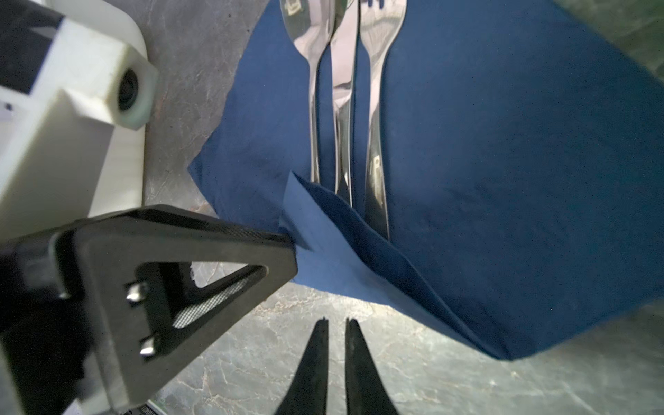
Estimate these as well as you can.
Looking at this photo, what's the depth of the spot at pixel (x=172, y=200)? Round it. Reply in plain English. Estimated at 0.23 m.
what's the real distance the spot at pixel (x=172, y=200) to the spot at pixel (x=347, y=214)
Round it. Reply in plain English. Roughly 0.20 m.
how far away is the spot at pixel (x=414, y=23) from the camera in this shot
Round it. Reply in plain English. I'd say 0.10 m.
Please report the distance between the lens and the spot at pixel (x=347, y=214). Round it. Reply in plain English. Depth: 0.12 m.
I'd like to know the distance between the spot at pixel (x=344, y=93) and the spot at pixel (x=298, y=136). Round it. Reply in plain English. Roughly 0.04 m in a straight line.
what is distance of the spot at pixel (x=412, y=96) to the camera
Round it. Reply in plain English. Looks like 0.11 m.
